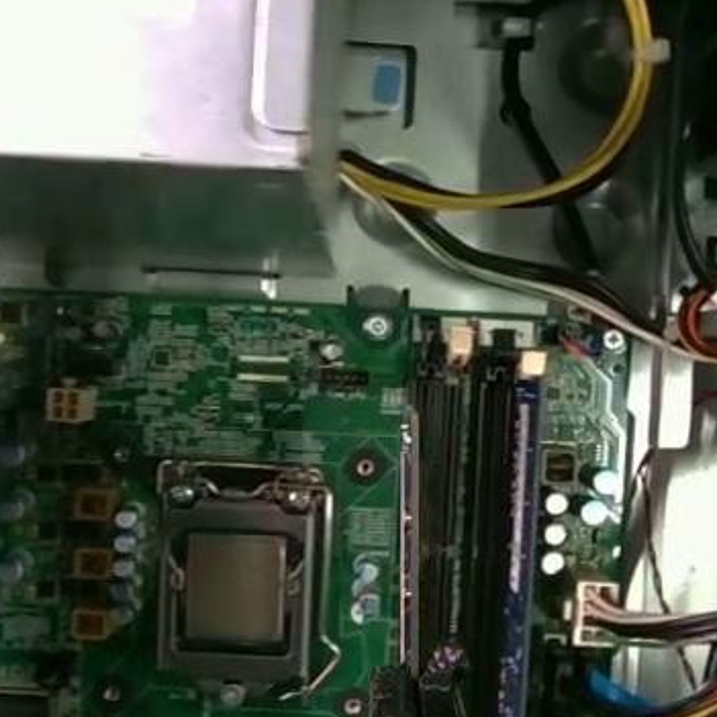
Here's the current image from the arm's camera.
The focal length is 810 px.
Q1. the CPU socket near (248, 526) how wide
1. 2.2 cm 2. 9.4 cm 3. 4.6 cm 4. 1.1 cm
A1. 3.

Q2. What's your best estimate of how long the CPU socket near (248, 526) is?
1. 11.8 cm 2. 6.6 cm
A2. 2.

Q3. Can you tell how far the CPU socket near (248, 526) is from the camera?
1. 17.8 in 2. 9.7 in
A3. 2.

